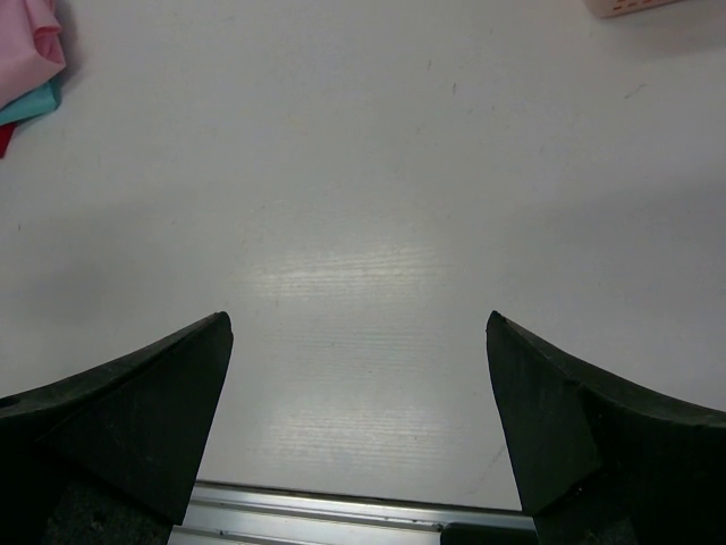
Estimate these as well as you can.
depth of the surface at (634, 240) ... 35 centimeters
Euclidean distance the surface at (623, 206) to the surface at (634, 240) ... 3 centimeters
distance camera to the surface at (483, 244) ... 39 centimeters
